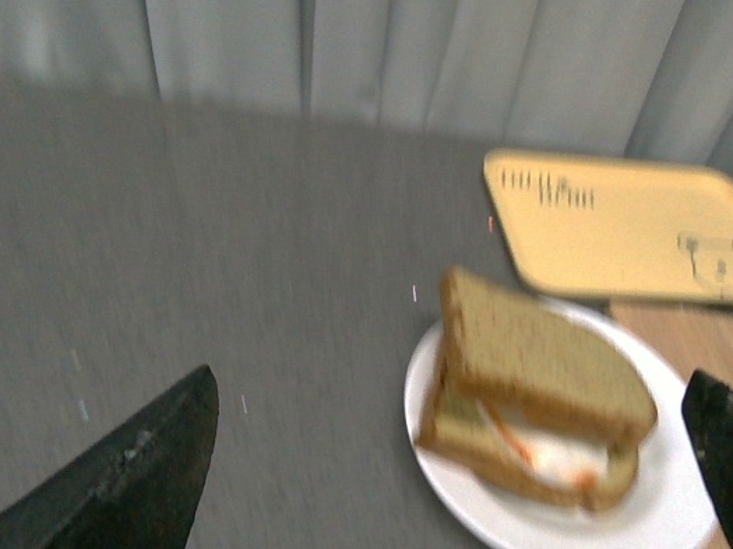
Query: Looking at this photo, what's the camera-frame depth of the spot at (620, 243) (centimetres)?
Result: 55.3 cm
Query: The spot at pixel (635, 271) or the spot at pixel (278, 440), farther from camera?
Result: the spot at pixel (635, 271)
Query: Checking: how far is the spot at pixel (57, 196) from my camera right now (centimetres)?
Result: 52.4 cm
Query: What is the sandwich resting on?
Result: A white plate
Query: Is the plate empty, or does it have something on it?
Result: The plate isn't empty; it has food on it.
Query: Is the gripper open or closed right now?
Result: The gripper is open, with its two dark fingers spread wide apart.
